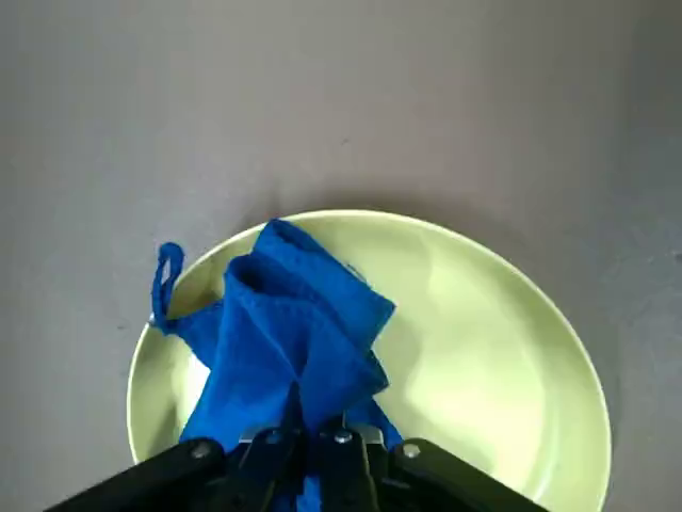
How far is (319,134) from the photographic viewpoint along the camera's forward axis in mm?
156

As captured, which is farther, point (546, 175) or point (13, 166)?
point (13, 166)

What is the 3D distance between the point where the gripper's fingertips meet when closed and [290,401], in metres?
0.027

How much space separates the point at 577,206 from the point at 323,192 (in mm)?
93

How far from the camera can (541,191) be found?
0.486 ft

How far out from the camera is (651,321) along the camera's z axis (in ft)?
0.498

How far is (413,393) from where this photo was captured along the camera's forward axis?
164 millimetres

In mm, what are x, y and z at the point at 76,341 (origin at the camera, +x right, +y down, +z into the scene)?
(-124, 39, 191)

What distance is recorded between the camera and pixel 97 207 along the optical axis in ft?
0.575

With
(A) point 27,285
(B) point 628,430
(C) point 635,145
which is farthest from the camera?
(A) point 27,285

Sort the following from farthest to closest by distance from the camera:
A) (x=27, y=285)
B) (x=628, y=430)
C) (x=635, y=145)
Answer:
1. (x=27, y=285)
2. (x=628, y=430)
3. (x=635, y=145)

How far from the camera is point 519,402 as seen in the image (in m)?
0.159

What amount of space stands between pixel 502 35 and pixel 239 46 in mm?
94

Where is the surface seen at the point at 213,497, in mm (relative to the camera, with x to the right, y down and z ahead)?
(-25, 46, 79)

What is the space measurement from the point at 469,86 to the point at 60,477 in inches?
10.36

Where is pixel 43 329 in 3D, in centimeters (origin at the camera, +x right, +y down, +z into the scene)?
(-14.0, 3.3, 19.2)

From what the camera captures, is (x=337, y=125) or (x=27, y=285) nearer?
(x=337, y=125)

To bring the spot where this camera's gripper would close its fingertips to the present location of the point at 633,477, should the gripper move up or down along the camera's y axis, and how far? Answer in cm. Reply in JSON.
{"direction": "down", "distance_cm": 3.3}

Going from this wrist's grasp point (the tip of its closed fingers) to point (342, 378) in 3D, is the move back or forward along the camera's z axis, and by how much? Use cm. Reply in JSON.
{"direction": "back", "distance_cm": 3.8}

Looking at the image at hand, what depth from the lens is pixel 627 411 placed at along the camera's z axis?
16.0 cm

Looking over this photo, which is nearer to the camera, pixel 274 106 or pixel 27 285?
pixel 274 106

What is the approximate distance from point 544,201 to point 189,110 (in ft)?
0.455

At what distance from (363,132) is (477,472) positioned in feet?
0.376

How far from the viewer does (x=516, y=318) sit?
0.490 ft

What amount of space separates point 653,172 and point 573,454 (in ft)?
0.348

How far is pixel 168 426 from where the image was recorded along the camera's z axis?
18.2 cm

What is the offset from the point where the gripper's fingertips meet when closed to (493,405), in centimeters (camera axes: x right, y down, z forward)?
(6.8, 0.3, 0.6)
